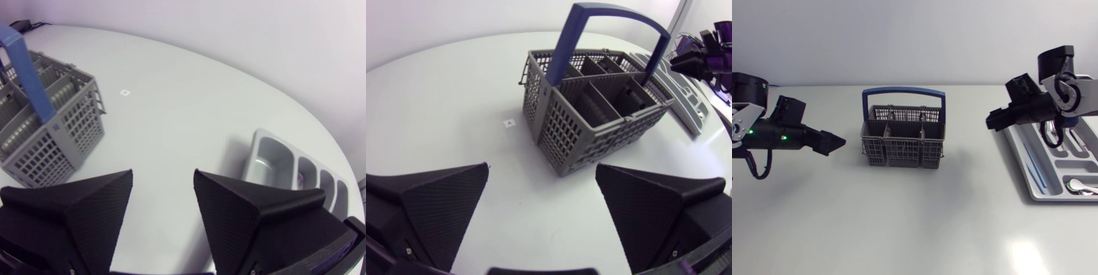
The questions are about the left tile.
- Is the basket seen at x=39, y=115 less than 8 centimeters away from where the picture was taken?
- No.
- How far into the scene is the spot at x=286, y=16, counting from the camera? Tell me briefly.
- 30.9 centimeters.
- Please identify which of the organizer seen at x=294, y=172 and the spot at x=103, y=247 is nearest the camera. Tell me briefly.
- The spot at x=103, y=247 is closer.
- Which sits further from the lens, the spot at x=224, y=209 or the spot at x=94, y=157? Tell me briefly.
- The spot at x=94, y=157, it's more distant.
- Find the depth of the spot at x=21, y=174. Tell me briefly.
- It's roughly 12.1 centimeters from the lens.
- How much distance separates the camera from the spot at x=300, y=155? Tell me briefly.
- 25.0 centimeters, roughly.
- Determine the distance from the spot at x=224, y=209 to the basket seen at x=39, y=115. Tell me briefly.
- Just about 16.4 centimeters.
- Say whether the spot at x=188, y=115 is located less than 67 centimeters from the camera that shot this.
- Yes.
